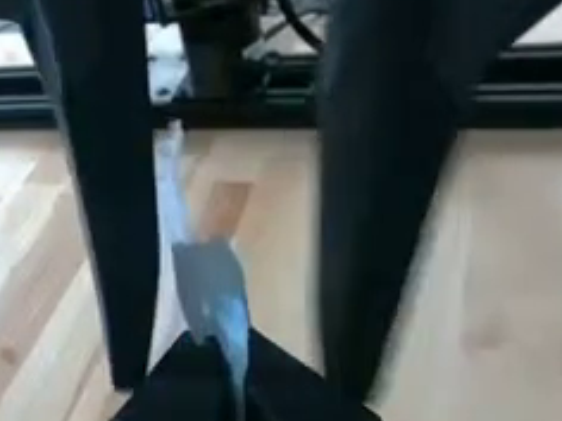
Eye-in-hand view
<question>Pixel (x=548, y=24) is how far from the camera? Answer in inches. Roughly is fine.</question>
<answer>24 in</answer>
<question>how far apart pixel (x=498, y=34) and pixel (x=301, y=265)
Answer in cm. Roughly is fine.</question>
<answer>35 cm</answer>
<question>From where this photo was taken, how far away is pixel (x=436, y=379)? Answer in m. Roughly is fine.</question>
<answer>0.37 m</answer>
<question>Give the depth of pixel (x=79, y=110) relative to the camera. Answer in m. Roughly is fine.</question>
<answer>0.09 m</answer>
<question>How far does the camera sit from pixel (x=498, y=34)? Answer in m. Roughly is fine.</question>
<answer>0.10 m</answer>
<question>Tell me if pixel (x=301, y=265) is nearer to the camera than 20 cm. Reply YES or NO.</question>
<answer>NO</answer>
